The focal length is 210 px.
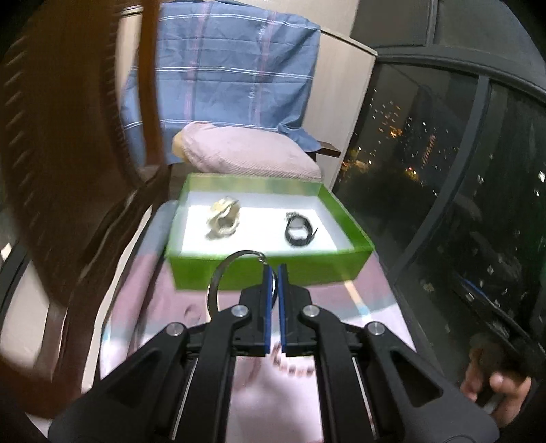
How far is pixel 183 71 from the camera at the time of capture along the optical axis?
74.9cm

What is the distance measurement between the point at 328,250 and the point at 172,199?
0.313 metres

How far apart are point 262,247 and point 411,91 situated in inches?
40.39

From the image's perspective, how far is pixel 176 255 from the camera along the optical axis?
0.205 m

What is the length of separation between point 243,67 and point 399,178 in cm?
92.0

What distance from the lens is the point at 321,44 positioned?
813mm

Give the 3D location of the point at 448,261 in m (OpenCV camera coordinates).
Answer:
(0.649, 0.168, 0.559)

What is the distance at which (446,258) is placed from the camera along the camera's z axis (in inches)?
22.30

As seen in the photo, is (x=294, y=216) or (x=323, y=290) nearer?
(x=323, y=290)

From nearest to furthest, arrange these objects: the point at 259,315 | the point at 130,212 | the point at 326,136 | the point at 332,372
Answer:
the point at 332,372, the point at 259,315, the point at 130,212, the point at 326,136

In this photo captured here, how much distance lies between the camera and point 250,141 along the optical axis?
22.50 inches

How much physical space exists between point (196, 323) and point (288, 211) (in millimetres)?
291

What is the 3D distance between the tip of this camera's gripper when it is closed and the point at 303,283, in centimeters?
17.1

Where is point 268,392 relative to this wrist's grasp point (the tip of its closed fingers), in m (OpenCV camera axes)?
(-0.004, 0.146, 0.029)

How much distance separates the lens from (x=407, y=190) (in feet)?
2.646

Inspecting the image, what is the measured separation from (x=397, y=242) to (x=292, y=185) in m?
0.702

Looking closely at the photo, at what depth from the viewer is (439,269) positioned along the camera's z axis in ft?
1.952

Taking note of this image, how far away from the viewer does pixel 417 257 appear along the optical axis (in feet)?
2.323

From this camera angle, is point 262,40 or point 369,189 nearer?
point 262,40

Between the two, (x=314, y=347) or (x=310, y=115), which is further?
(x=310, y=115)

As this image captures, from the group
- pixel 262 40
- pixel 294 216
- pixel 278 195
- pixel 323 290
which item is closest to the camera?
pixel 323 290

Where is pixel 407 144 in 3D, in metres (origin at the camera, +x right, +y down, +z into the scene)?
(0.635, -0.339, 0.794)

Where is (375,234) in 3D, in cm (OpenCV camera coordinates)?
(53.5, 9.1, 99.4)

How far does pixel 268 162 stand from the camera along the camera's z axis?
0.466m

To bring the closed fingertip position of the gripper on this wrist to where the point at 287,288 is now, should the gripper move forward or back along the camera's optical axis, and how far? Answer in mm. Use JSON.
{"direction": "back", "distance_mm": 33}

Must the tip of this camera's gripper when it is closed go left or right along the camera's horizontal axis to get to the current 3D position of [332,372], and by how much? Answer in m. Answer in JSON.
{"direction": "right", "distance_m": 0.018}

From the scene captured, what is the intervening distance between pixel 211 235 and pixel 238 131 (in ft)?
1.445
